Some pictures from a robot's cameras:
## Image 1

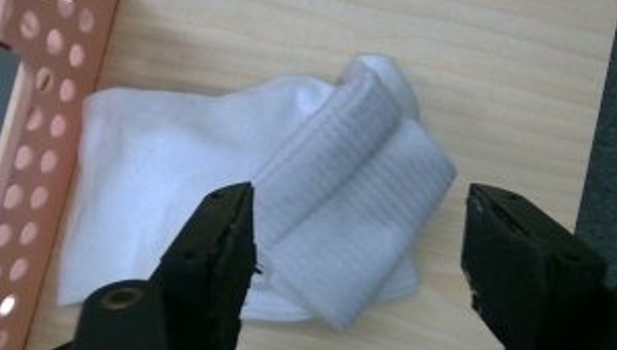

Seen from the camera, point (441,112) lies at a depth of 20 cm.
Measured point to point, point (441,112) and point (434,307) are 9 cm apart.
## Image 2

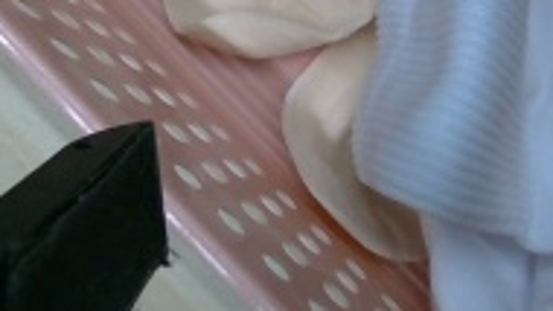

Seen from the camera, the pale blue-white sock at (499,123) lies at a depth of 15 cm.
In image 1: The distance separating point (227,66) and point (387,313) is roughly 13 cm.
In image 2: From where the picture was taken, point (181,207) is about 14 cm away.
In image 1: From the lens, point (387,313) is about 19 cm away.
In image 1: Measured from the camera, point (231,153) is 19 cm away.
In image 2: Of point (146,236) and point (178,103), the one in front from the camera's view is point (146,236).
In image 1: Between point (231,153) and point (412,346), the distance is 12 cm.
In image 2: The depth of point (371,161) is 16 cm.
